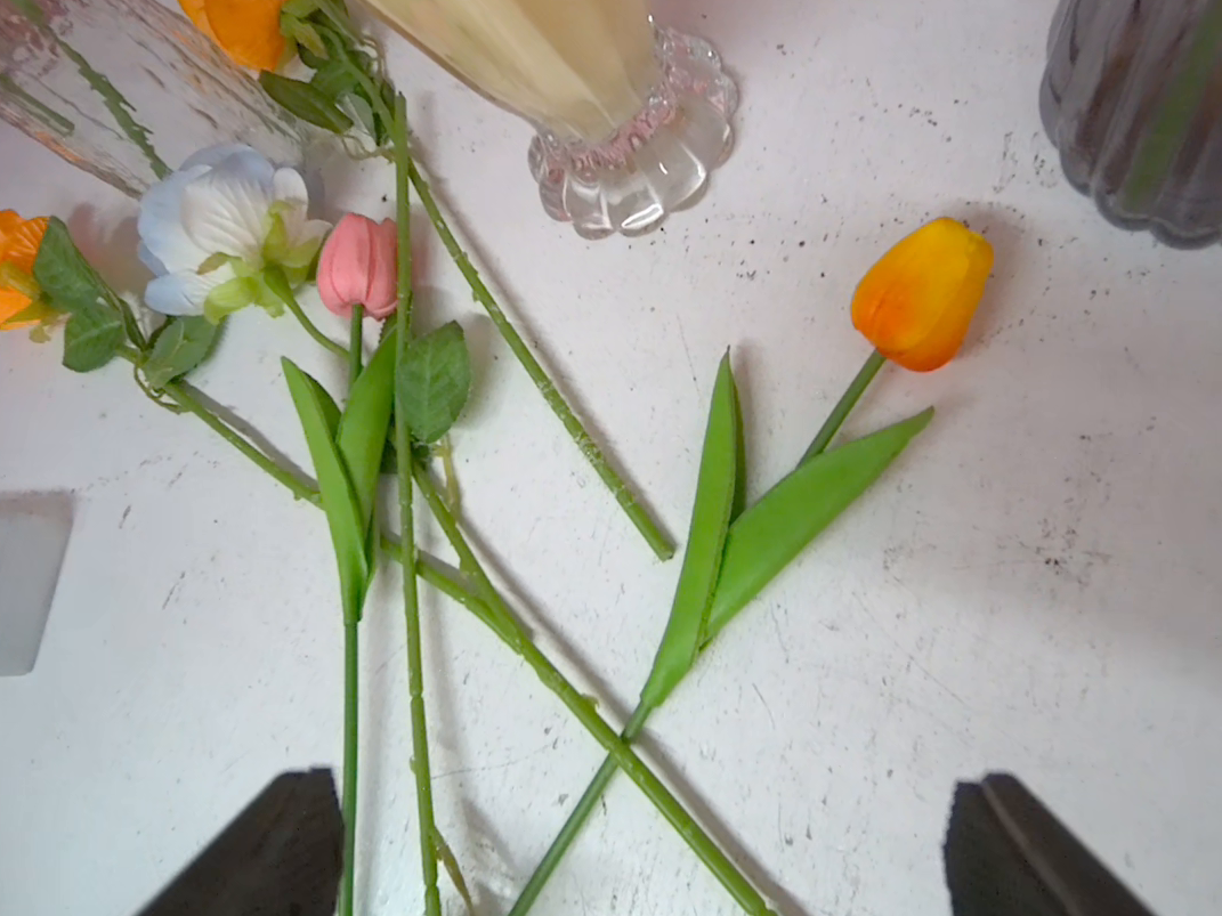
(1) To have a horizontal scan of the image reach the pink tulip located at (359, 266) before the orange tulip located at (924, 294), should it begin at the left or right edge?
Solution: left
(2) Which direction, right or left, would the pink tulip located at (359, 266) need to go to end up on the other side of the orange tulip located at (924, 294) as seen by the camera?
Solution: right
